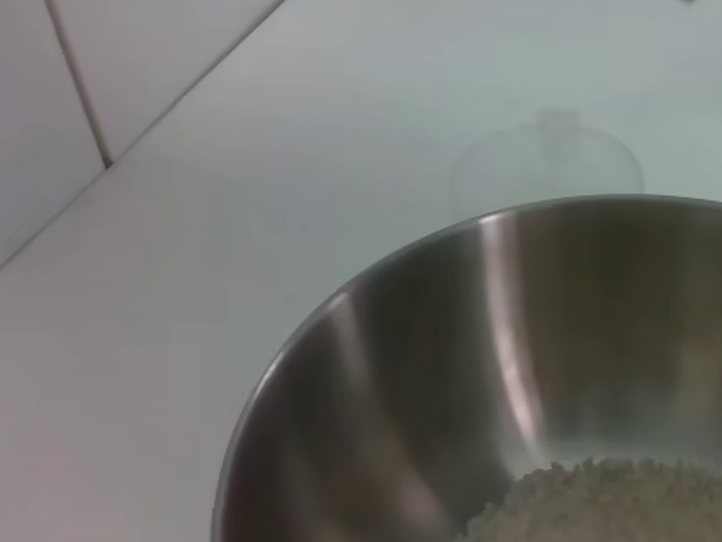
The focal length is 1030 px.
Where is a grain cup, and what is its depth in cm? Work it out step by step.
Position in the image: (547, 162)
Edges: (452, 172), (625, 146)
Span in pixels = √((625 - 452)² + (172 - 146)²) = 175 px
Real span ≈ 8.6 cm
Depth = focal length · real span / span in pixels = 1030 · 8.6 / 175 = 50.6 cm
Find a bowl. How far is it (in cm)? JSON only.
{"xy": [517, 332], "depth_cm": 35.3}
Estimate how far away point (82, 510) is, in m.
0.37
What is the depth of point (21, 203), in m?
0.47
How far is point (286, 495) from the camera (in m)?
0.29
